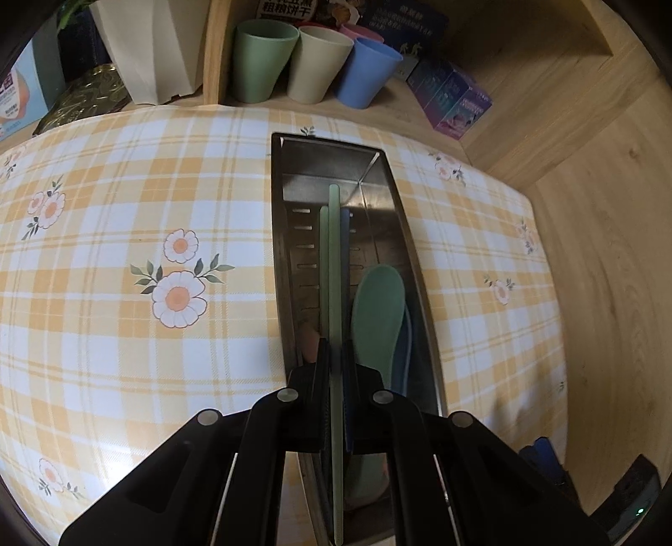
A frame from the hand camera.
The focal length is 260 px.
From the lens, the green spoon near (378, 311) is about 150 mm away.
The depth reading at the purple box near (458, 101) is 313 mm.
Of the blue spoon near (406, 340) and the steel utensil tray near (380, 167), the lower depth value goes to the blue spoon.
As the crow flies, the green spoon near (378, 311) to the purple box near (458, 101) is 393 mm.
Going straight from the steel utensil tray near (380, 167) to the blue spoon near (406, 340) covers 136 mm.
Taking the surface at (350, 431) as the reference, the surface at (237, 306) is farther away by 90 mm.
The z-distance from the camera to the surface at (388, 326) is 152 mm.
